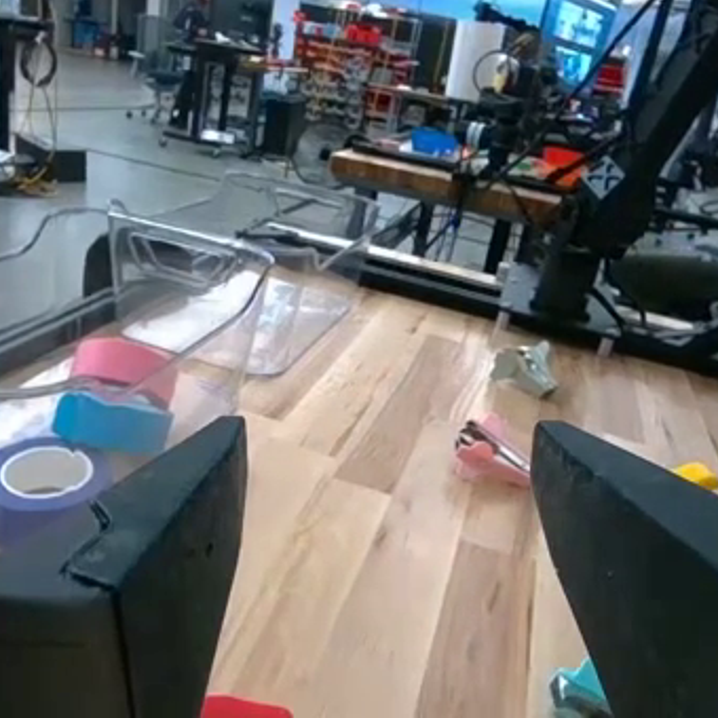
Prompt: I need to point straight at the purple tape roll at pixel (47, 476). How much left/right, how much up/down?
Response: 15.1 centimetres to the left, then 12.0 centimetres down

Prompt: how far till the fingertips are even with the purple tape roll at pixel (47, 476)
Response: ~19.5 centimetres

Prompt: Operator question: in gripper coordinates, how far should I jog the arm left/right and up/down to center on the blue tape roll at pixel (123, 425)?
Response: 12.3 centimetres to the left, then 11.1 centimetres down

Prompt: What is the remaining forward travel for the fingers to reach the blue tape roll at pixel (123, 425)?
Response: ~23.2 centimetres

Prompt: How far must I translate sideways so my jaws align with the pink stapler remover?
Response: 9.6 centimetres to the right

